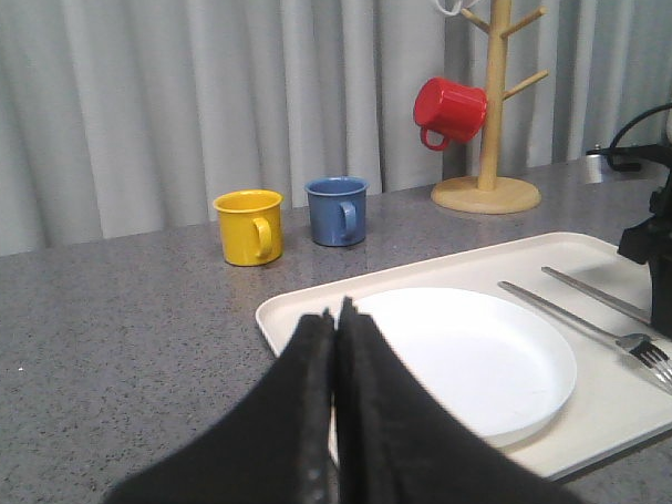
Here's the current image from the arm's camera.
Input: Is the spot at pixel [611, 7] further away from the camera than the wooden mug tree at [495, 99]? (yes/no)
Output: Yes.
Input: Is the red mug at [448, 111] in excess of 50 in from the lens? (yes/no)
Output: No.
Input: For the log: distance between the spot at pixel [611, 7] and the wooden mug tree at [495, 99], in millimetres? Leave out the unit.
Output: 359
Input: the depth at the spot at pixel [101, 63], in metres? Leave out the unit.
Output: 0.638
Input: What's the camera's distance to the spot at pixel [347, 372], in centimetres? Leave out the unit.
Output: 10.0
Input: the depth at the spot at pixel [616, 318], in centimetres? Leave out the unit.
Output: 46.5
